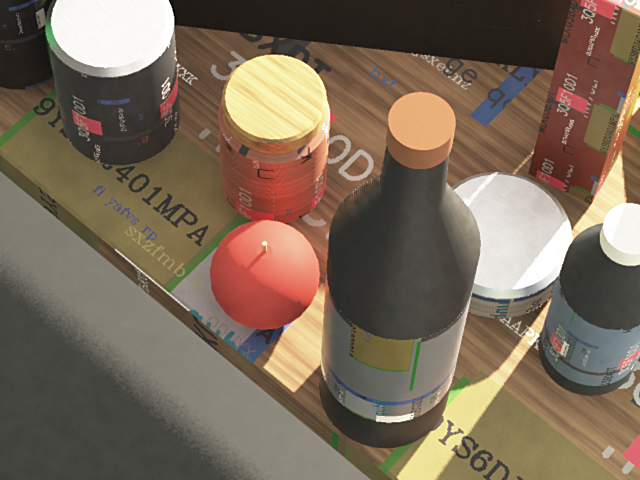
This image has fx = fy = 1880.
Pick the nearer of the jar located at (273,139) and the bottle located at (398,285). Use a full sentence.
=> Of the bottle located at (398,285) and the jar located at (273,139), the one nearer the lens is the bottle.
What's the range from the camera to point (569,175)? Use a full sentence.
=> The distance between the lens and point (569,175) is 1148 mm.
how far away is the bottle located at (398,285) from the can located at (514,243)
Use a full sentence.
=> The distance from the can located at (514,243) to the bottle located at (398,285) is 214 mm.
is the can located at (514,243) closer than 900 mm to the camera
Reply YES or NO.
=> NO
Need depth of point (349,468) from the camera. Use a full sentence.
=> Looking through the camera, point (349,468) is about 1929 mm away.
